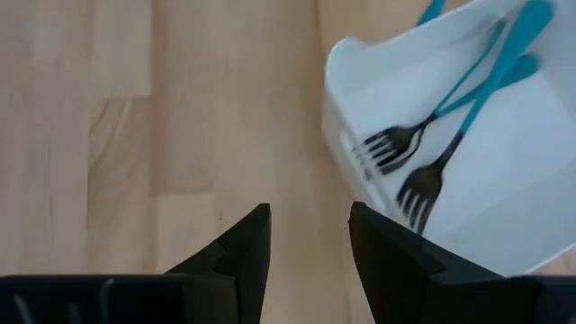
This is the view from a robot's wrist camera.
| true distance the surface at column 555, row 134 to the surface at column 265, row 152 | 22.3 centimeters |
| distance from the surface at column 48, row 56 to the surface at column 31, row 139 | 6.8 centimeters |
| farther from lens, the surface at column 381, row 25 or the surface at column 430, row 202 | the surface at column 381, row 25 |
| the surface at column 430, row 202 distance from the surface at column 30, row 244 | 28.5 centimeters |
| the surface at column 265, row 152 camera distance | 21.9 centimeters |
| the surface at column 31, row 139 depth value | 21.6 centimeters |
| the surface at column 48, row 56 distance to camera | 22.8 centimeters |
